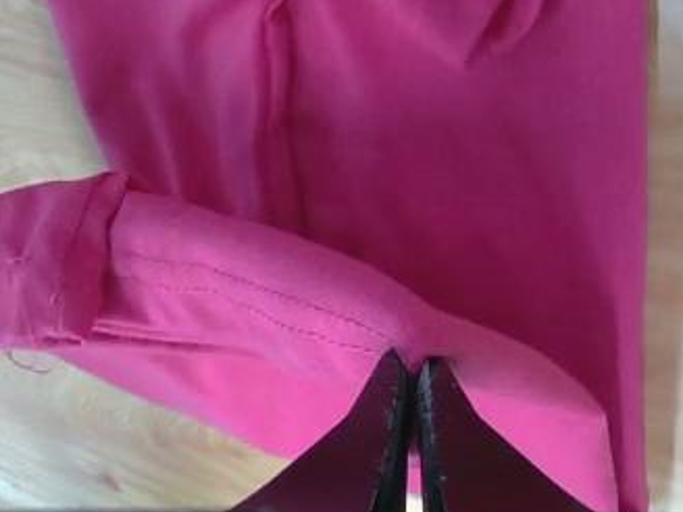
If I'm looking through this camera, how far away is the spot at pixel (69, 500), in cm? Roughly 51 cm.
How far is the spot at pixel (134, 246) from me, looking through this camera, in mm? The camera is 209 mm from the spot at pixel (134, 246).
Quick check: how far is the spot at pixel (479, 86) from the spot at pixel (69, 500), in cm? 41 cm
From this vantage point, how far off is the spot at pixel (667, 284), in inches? Close to 8 in.
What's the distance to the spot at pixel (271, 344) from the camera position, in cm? 19 cm, roughly.
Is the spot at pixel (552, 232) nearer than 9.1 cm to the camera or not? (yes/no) No.
